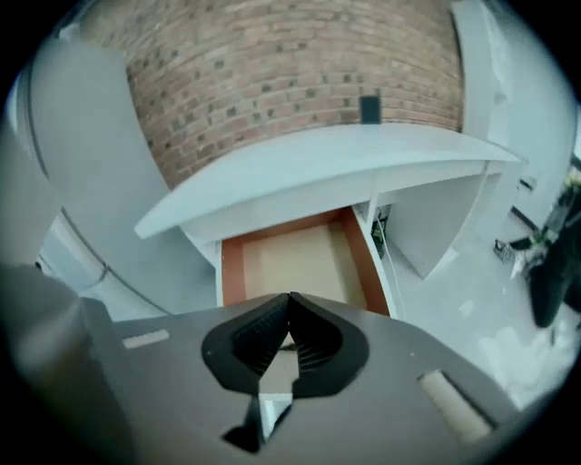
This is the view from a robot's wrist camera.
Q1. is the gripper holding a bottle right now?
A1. No, no bottle in it.

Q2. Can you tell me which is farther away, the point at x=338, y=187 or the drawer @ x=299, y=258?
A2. The drawer @ x=299, y=258

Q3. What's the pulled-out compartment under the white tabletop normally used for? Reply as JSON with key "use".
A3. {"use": "storing small items"}

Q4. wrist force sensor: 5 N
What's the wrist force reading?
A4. 5 N

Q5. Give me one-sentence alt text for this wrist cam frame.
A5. A gripper's view of a white desk with an empty open drawer, against a brick wall.

